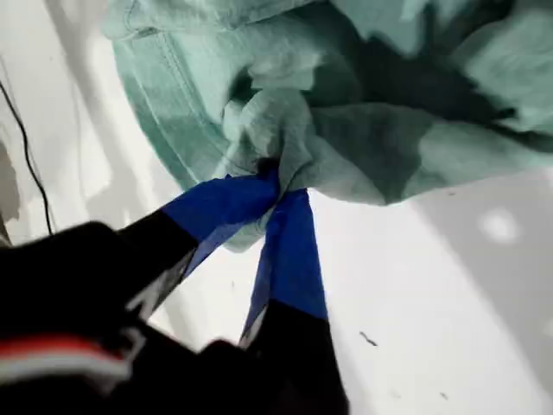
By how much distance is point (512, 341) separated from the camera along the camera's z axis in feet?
0.60

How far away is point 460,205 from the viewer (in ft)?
0.58

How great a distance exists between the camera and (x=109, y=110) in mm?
369

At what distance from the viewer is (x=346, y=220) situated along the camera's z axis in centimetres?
22.3

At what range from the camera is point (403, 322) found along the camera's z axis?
8.70 inches

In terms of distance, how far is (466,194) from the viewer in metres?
0.17

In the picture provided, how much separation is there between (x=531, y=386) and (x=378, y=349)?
76 mm

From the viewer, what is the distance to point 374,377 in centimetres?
25.0

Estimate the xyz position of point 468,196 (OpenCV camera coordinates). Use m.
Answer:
(0.079, -0.004, 0.174)

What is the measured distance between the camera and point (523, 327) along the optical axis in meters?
0.18

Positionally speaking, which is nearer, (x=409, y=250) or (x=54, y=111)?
(x=409, y=250)

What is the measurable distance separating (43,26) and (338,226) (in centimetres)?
35.9

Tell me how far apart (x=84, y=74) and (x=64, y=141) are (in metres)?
0.11

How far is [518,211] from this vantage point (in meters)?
0.16

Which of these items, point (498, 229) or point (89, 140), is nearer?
point (498, 229)

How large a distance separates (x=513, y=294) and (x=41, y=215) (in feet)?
1.91

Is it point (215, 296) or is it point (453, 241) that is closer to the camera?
point (453, 241)

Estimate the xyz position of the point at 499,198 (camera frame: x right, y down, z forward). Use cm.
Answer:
(8.7, -0.3, 16.5)

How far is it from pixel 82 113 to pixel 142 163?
98 mm

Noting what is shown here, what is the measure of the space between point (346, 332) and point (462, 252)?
0.10 meters

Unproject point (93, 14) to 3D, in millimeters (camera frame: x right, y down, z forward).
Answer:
(-141, -152, 336)
